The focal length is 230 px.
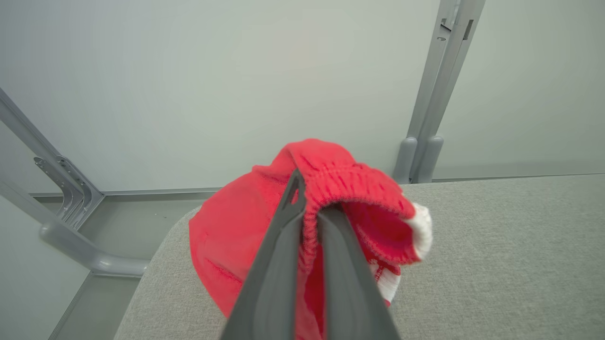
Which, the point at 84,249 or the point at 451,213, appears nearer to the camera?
the point at 451,213

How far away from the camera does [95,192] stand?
73.8cm

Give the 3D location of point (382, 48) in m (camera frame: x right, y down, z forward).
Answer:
(0.148, -0.212, 0.427)

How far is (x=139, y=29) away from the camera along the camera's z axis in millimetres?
425

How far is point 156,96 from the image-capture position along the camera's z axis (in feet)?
1.695

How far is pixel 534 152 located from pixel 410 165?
302mm

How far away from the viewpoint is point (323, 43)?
0.427m

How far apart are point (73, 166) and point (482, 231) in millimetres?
998

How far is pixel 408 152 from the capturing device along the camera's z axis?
57.8 cm

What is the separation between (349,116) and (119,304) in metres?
0.692

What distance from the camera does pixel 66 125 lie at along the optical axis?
58.2 cm

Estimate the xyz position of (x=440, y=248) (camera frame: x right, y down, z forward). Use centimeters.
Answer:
(14.3, 8.9, 23.6)

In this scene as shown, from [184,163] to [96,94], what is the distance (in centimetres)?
25.6

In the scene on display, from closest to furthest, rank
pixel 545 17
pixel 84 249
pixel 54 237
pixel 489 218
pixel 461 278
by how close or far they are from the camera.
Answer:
1. pixel 461 278
2. pixel 489 218
3. pixel 545 17
4. pixel 54 237
5. pixel 84 249

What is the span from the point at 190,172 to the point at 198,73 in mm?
312

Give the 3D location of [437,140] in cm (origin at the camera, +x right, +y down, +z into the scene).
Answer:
(32.5, -5.4, 55.3)

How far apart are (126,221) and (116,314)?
29.9cm

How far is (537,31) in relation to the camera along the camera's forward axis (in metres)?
0.385

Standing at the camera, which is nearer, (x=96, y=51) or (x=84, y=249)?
(x=96, y=51)

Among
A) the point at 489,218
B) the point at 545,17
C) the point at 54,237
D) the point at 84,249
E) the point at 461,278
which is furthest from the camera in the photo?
the point at 84,249

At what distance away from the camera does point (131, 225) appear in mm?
701

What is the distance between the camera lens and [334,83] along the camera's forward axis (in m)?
0.477

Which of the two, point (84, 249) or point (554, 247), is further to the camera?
point (84, 249)
